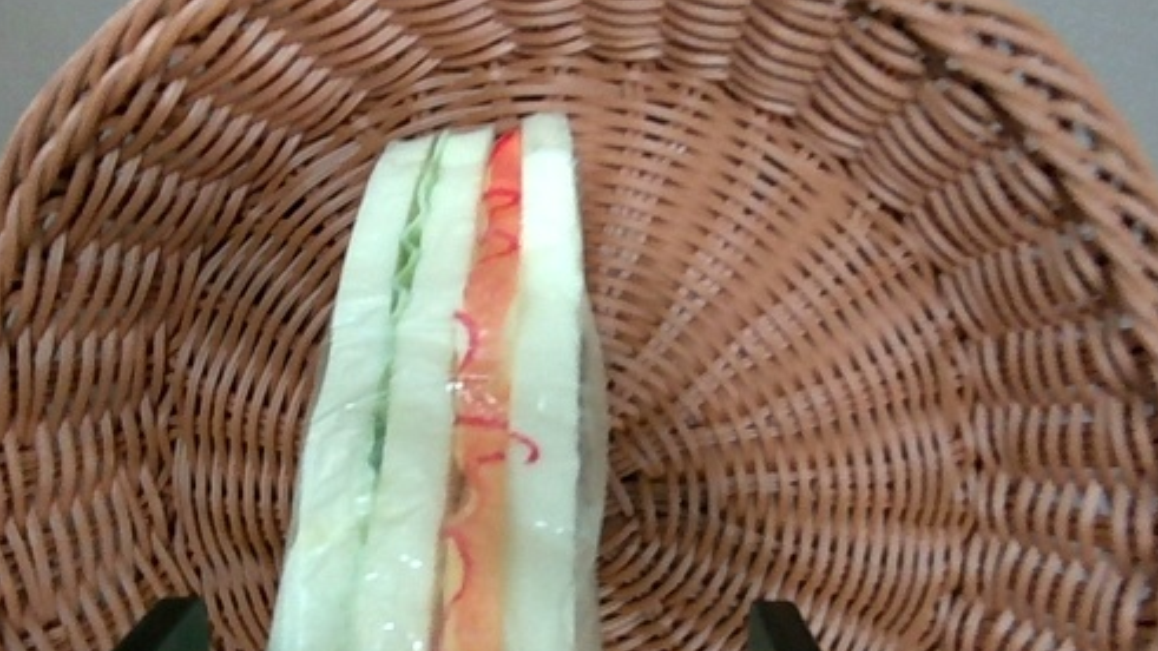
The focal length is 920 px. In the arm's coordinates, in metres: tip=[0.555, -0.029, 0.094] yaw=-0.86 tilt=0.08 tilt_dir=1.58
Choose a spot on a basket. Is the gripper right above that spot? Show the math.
Basket: pixel (902, 333)
Where the gripper would land: (485, 614)
Error right in the picture ≈ 0.097 m
Error up in the picture ≈ 0.039 m
Picture right, in the arm's axes = (cos(yaw), sin(yaw)) = (cos(-0.86), sin(-0.86)) = (0.652, -0.758)
Picture up, in the arm's axes = (-sin(yaw), cos(yaw)) = (0.758, 0.652)
Move = error right × picture right + error up × picture up = 0.097 × (0.652, -0.758) + 0.039 × (0.758, 0.652) = (0.093, -0.048) m
Goal = tip + move = (0.555, -0.029) + (0.093, -0.048) = (0.648, -0.077) m
Length of the move = √(0.093² + (-0.048)²) = 0.105 m
Lined up (within 0.02 m)? 0.105 ≥ 0.02, so no
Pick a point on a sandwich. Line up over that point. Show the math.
Sandwich: pixel (442, 498)
Where the gripper would land: (485, 614)
Error right in the picture ≈ -0.006 m
Error up in the picture ≈ 0.024 m
Picture right, in the arm's axes = (cos(yaw), sin(yaw)) = (cos(-0.86), sin(-0.86)) = (0.652, -0.758)
Picture up, in the arm's axes = (-sin(yaw), cos(yaw)) = (0.758, 0.652)
Move = error right × picture right + error up × picture up = -0.006 × (0.652, -0.758) + 0.024 × (0.758, 0.652) = (0.014, 0.020) m
Goal = tip + move = (0.555, -0.029) + (0.014, 0.020) = (0.569, -0.009) m
Length of the move = √(0.014² + 0.020²) = 0.024 m
Lined up before the move (within 0.02 m)? 0.024 ≥ 0.02, so no
